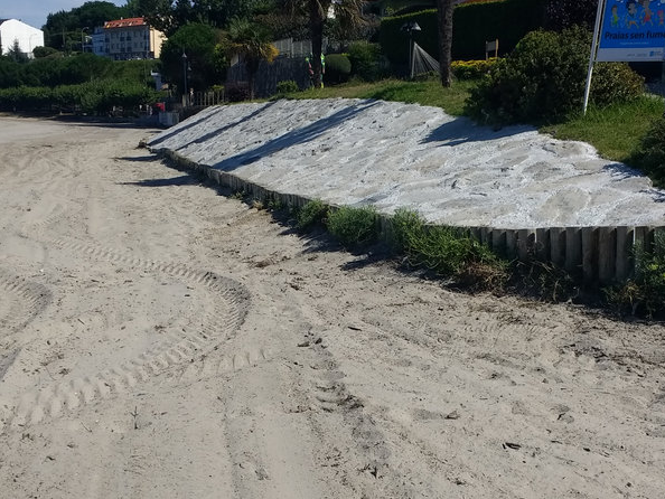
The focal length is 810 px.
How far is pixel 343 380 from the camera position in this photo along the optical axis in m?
5.64

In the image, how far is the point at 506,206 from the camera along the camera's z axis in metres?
8.41

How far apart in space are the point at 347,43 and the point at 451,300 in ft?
111

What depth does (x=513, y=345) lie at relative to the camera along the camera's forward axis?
237 inches

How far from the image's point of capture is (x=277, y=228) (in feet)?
35.6

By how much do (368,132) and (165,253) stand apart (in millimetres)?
5331

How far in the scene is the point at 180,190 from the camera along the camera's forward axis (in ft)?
53.4

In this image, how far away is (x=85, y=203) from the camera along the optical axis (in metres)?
15.3

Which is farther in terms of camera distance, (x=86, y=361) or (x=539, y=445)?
(x=86, y=361)

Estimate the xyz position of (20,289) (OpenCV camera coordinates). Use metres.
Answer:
(-3.50, 0.46, 9.30)

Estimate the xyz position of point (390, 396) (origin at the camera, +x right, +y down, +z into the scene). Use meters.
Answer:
(0.39, 0.98, 5.33)

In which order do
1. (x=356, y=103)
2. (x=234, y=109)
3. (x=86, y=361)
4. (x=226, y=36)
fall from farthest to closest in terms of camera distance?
(x=226, y=36), (x=234, y=109), (x=356, y=103), (x=86, y=361)

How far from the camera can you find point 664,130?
839cm

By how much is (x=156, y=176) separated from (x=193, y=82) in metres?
33.5

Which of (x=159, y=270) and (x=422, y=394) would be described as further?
(x=159, y=270)

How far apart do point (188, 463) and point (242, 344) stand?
2016 millimetres

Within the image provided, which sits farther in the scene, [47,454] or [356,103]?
[356,103]

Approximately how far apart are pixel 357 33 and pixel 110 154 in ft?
30.9

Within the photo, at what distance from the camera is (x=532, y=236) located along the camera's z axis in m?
7.20

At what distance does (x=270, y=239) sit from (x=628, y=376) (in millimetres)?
5939

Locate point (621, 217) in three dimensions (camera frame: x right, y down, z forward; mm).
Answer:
(2637, -292, 7217)

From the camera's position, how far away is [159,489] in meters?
4.46

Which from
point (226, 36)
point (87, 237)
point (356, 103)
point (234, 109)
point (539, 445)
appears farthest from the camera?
point (226, 36)
